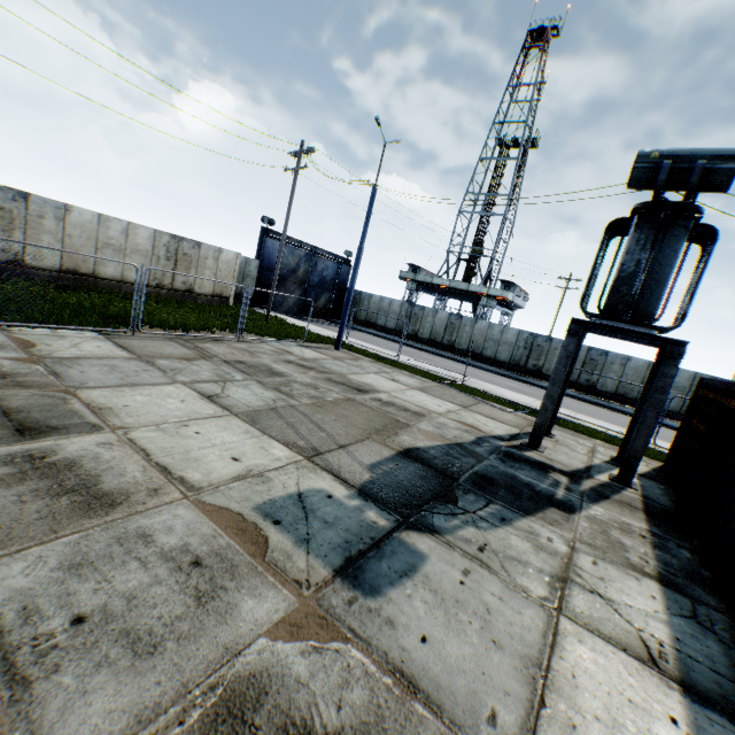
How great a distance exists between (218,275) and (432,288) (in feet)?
92.3

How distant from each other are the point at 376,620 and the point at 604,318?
8.83 metres

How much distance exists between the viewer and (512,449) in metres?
9.56

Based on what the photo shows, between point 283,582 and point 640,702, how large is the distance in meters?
3.38

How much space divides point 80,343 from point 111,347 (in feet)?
2.12

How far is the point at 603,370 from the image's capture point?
26.1 metres

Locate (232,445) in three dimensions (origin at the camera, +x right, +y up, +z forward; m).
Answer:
(-2.22, -1.28, 6.05)

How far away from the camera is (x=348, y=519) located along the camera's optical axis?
4.84 meters

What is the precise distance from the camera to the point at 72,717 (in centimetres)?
222

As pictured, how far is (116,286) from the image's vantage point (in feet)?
58.9

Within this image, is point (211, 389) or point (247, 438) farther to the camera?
point (211, 389)

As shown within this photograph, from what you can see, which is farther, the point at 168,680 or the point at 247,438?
the point at 247,438

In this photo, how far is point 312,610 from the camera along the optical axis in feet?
11.0

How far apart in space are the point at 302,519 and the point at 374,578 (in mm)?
1168

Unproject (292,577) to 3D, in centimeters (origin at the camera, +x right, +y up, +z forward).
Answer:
(-75, -210, 367)

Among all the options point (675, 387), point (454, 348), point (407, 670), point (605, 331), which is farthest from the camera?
point (454, 348)

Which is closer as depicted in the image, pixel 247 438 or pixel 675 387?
pixel 247 438

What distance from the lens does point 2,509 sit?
3607mm

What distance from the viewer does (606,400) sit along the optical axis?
2595 centimetres

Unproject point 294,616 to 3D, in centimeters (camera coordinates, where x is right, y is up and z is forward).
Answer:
(-65, -220, 325)

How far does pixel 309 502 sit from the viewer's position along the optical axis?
500 cm

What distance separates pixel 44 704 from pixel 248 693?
1207mm

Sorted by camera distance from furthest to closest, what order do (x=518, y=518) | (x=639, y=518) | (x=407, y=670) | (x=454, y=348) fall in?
1. (x=454, y=348)
2. (x=639, y=518)
3. (x=518, y=518)
4. (x=407, y=670)
